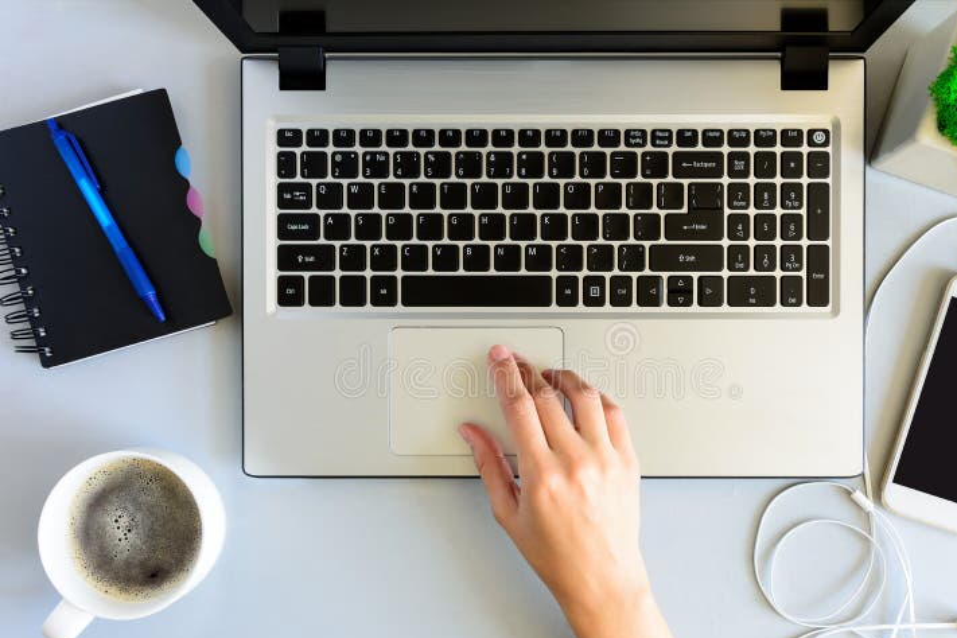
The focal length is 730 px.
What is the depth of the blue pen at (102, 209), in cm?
68.3
